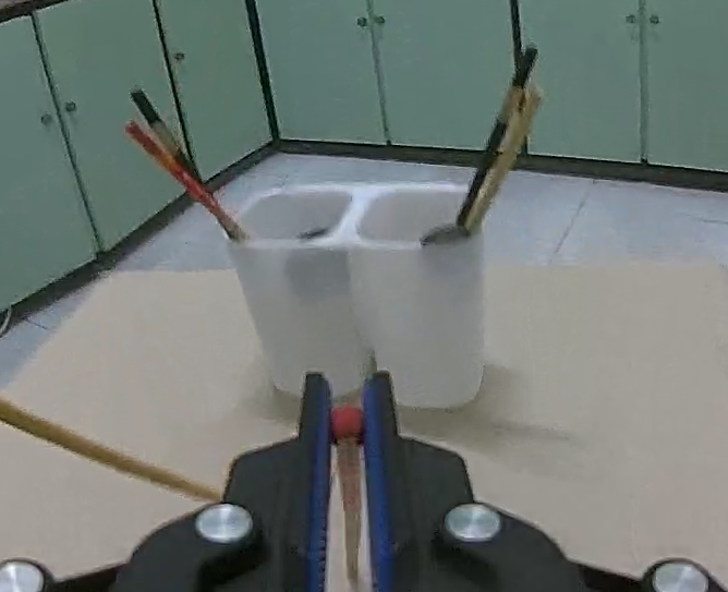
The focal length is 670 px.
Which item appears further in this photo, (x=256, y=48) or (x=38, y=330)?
(x=256, y=48)

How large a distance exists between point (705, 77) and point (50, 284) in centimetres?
182.2

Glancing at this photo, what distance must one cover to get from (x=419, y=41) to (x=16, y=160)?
1201 millimetres

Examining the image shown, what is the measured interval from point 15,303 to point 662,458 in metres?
1.628

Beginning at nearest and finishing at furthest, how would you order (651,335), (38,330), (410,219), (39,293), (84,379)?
1. (410,219)
2. (651,335)
3. (84,379)
4. (38,330)
5. (39,293)

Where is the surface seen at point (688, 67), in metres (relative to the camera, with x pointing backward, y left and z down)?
(-1.534, -0.857, -0.581)

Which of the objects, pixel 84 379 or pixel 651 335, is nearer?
pixel 651 335

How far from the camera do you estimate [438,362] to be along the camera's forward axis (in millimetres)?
401

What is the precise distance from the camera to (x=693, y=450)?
1.149 ft

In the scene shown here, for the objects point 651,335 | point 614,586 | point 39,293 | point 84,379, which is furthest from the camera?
point 39,293

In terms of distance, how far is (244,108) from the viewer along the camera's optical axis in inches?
87.17

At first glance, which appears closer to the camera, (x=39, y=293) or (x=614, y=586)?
(x=614, y=586)

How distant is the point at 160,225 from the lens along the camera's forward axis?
199.3 cm

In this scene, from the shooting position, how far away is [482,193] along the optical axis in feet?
1.097

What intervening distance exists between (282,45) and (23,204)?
1073mm

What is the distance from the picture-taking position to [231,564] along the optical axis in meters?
0.078

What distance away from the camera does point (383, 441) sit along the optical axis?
0.108 meters

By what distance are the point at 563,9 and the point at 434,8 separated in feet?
1.294

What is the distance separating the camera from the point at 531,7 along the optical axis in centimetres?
167.3

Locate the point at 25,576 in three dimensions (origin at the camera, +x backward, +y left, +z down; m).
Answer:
(-0.068, 0.040, 0.035)

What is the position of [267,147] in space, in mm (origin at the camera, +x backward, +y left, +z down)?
(-2399, 354, -542)

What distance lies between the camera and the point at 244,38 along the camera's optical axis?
2141mm

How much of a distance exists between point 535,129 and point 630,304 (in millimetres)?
1508
